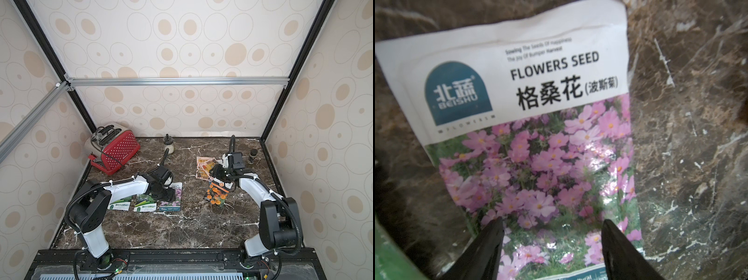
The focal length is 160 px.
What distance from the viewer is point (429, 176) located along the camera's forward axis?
0.248 ft

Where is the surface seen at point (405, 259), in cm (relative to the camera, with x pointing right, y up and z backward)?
(-8.1, -5.8, -7.6)

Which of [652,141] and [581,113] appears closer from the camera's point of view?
[581,113]

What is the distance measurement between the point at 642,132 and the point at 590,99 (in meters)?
0.052

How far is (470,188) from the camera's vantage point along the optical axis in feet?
0.267

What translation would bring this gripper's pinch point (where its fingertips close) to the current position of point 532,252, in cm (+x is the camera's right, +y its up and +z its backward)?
(-1.2, -1.7, -0.4)

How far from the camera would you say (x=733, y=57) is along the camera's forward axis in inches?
4.99

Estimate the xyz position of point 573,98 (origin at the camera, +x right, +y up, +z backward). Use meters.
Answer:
(0.006, 0.020, -0.082)

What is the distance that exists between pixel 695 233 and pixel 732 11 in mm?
179

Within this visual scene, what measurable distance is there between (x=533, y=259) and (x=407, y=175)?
8.5cm

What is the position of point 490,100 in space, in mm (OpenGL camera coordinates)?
(-34, 17, -72)

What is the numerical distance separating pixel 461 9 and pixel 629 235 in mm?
170

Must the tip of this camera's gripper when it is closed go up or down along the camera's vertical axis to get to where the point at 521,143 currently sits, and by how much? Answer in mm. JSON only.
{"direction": "up", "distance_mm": 49}

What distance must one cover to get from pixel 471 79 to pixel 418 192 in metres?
0.061

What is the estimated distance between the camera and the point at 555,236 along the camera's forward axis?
10.0 centimetres

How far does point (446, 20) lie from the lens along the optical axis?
65 mm

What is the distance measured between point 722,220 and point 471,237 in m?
0.243

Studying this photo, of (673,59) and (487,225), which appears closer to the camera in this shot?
(487,225)

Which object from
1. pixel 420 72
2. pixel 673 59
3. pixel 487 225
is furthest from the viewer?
pixel 673 59

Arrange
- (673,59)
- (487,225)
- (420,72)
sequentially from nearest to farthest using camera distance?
(420,72) → (487,225) → (673,59)

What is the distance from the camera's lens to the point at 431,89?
6.5 cm

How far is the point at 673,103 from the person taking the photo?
0.118 m

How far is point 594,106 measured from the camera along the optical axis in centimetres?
8.7

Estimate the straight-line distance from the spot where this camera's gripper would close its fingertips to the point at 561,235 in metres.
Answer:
0.011

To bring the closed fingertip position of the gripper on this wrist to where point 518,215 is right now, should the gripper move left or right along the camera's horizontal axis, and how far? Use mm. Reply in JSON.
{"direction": "left", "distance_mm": 19}

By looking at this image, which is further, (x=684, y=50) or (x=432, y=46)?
(x=684, y=50)

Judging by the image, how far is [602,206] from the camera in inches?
4.18
